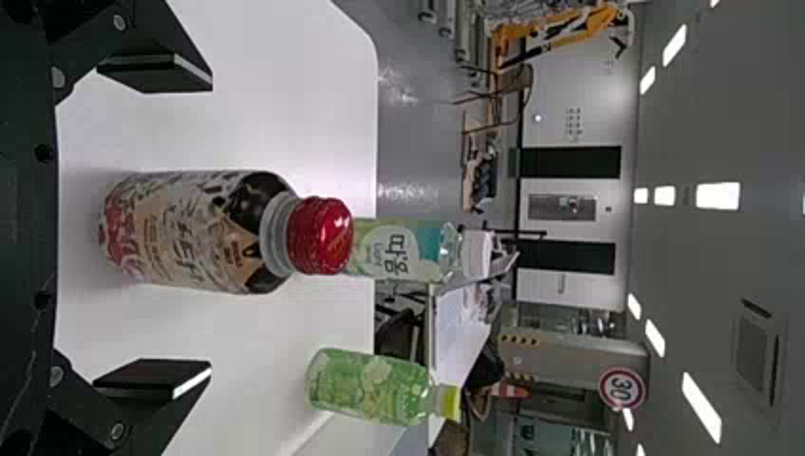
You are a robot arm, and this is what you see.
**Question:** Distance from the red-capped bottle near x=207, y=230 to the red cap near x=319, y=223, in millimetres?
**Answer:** roughly 52 millimetres

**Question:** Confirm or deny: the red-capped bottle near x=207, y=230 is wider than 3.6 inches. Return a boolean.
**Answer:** False

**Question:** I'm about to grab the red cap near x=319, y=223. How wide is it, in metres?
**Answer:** Approximately 0.031 metres.

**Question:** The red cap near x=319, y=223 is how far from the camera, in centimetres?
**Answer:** It's roughly 18.6 centimetres from the lens.

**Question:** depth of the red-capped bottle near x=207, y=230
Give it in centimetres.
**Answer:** 18.7 centimetres.

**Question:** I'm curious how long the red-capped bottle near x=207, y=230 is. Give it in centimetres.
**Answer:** 13.4 centimetres, roughly.

